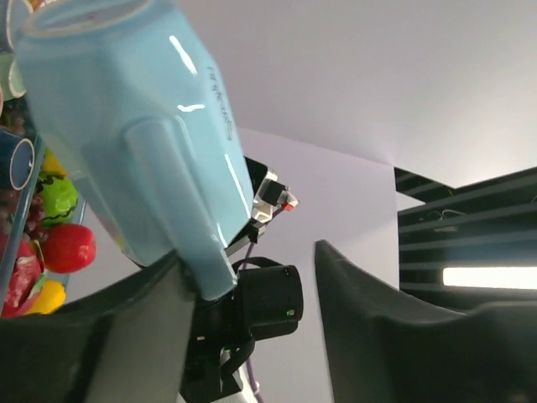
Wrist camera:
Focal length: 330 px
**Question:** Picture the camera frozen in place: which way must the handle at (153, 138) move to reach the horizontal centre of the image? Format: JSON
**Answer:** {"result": "right"}

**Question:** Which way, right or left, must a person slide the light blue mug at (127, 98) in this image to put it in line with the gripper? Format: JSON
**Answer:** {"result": "right"}

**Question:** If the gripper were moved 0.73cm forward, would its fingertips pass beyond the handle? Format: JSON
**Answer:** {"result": false}

